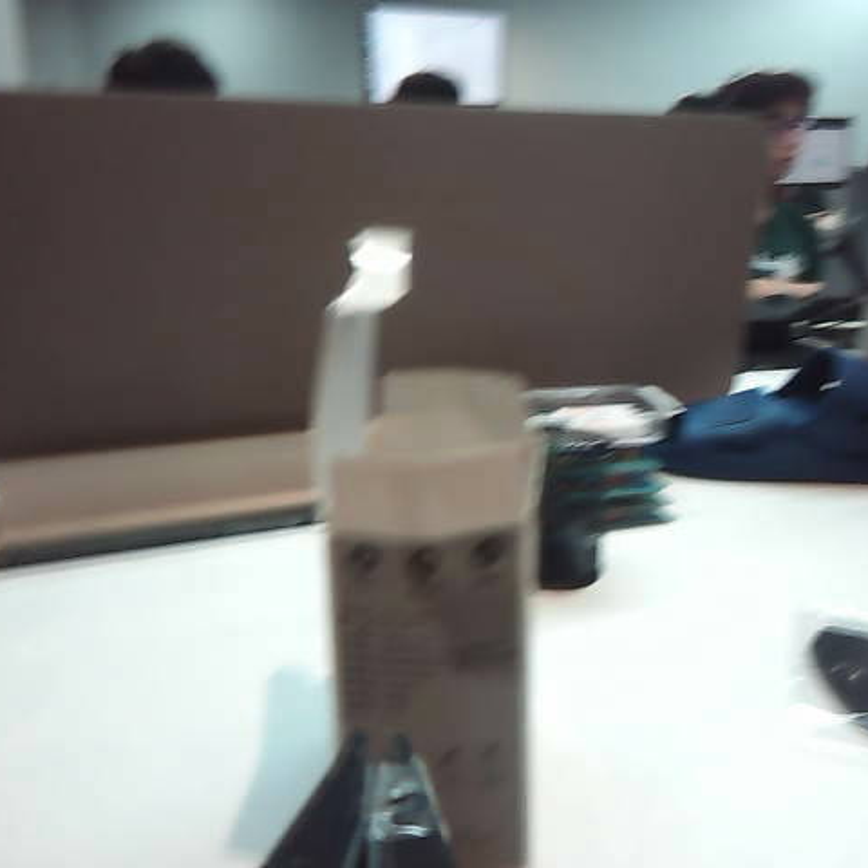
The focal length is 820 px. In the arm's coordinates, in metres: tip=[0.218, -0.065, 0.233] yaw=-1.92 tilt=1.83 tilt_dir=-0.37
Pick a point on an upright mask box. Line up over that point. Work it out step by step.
Upright mask box: at (427, 615)
Where the gripper would land: below the image
Error right in the image ≈ -0.006 m
Error up in the image ≈ 0.197 m
Image right, in the arm's axes = (cos(yaw), sin(yaw)) = (cos(-1.92), sin(-1.92)) = (-0.342, -0.940)
Image up, in the arm's axes = (-sin(yaw), cos(yaw)) = (0.940, -0.342)
Move = error right * image right + error up * image up = -0.006 * (-0.342, -0.940) + 0.197 * (0.940, -0.342) = (0.187, -0.062) m
New position = tip + move = (0.218, -0.065) + (0.187, -0.062) = (0.405, -0.127) m
Length of the move = sqrt(0.187^2 + (-0.062)^2) = 0.197 m
Lined up before moving (within 0.02 m)? 0.197 >= 0.02, so no
